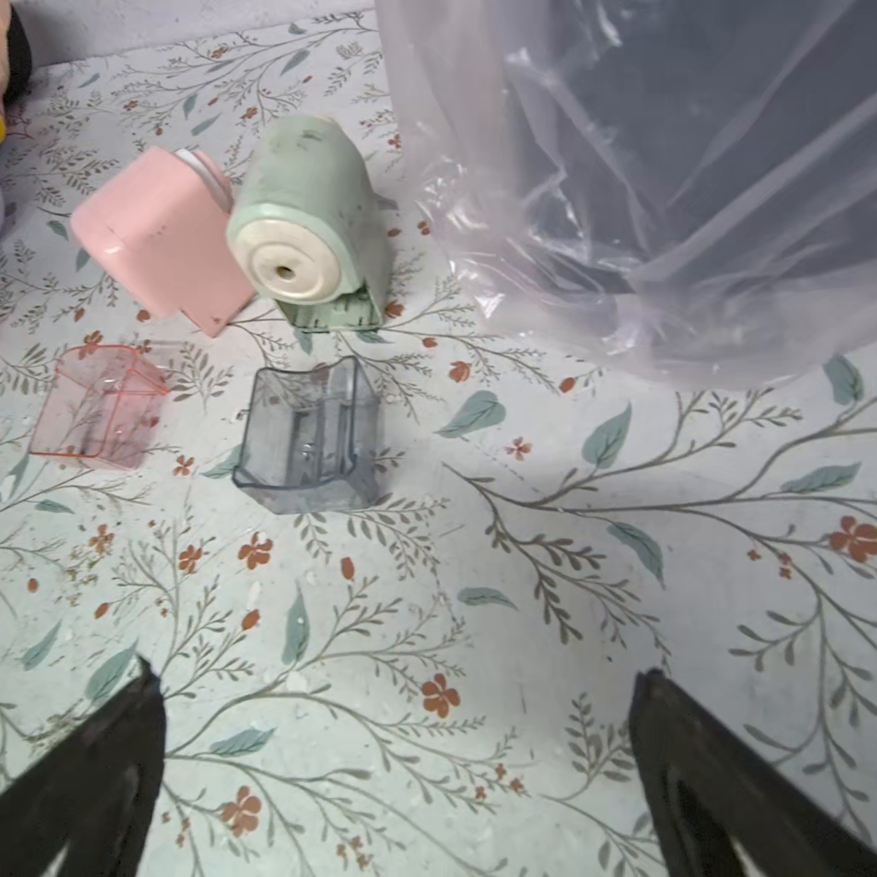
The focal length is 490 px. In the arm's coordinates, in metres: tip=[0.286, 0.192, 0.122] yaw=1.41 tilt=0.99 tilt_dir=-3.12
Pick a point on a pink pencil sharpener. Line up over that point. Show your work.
Pink pencil sharpener: pixel (152, 226)
Spot straight below the gripper: (481, 716)
Gap right in the picture ≈ -0.136 m
Gap up in the picture ≈ 0.197 m
Picture right, in the arm's axes = (cos(yaw), sin(yaw)) = (cos(1.41), sin(1.41)) = (0.160, 0.987)
Picture up, in the arm's axes = (-sin(yaw), cos(yaw)) = (-0.987, 0.160)
Move = gap right * picture right + gap up * picture up = -0.136 * (0.160, 0.987) + 0.197 * (-0.987, 0.160) = (-0.216, -0.103) m
Goal = tip + move = (0.286, 0.192) + (-0.216, -0.103) = (0.070, 0.089) m
Length of the move = sqrt((-0.216)^2 + (-0.103)^2) = 0.239 m
Already lined up (within 0.02 m)? 0.239 >= 0.02, so no
